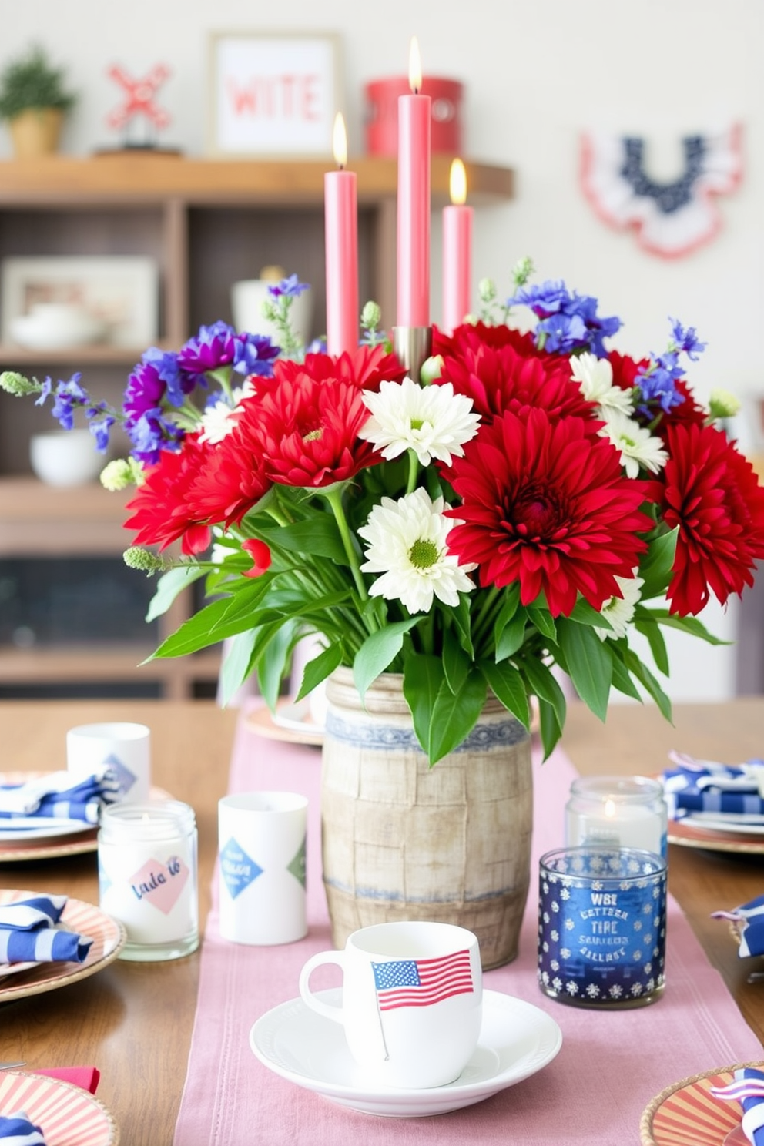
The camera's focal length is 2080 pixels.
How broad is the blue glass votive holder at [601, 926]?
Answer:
7.1 centimeters
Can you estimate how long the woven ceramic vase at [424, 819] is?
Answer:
19.5 centimeters
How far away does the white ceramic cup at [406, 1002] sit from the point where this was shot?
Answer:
102.7 centimeters
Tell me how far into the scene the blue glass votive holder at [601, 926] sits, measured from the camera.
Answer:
115.1 centimeters
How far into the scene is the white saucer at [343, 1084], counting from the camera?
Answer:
104.4 centimeters
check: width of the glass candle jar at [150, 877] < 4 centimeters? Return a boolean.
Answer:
False
